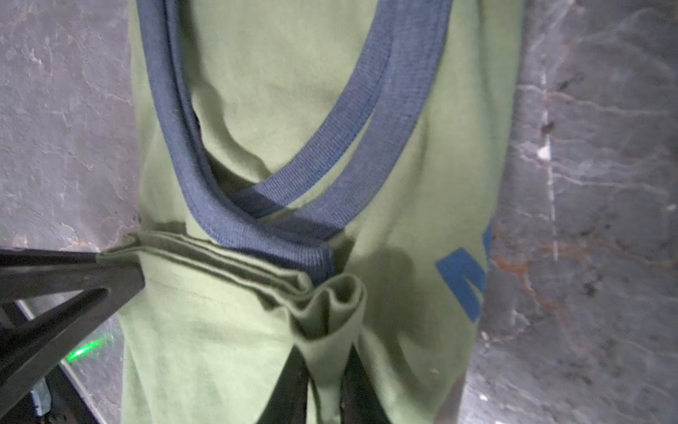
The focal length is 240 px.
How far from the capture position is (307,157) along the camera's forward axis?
0.10m

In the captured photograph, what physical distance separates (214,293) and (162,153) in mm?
80

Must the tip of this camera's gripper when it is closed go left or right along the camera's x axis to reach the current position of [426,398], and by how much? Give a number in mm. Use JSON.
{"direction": "right", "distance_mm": 38}

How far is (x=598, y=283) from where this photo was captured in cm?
8.0

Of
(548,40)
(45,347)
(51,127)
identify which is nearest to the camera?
(548,40)

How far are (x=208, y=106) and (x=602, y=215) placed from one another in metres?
0.16

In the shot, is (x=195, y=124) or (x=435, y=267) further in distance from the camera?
(x=195, y=124)

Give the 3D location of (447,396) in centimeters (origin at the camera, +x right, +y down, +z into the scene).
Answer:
(5.0, 7.1, 9.8)

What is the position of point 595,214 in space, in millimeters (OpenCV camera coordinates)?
(88, 1, 78)

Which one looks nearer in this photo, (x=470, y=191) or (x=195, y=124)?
(x=470, y=191)

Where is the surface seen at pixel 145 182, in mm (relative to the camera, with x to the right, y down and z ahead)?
(-111, -17, 145)

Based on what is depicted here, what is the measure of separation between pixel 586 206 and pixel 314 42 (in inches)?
4.40

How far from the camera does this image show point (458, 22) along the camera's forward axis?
77 mm

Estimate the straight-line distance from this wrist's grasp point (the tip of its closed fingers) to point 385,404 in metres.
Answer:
0.03

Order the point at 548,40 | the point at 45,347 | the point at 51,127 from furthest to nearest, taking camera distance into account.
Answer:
1. the point at 51,127
2. the point at 45,347
3. the point at 548,40

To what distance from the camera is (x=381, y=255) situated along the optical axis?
93 mm

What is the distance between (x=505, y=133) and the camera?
0.267 feet

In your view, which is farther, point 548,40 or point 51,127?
point 51,127

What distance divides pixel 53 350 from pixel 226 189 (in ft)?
0.34

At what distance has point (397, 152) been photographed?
0.290 feet

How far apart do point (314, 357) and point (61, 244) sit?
269 millimetres

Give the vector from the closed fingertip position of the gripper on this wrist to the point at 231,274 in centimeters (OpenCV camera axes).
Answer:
(-4.5, -2.4, 1.4)

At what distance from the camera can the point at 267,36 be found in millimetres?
101

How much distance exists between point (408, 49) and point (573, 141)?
0.202 ft

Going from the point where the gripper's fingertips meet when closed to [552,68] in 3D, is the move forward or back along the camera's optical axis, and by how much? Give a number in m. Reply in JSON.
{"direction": "back", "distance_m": 0.017}

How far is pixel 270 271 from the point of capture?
103mm

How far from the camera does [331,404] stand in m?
0.08
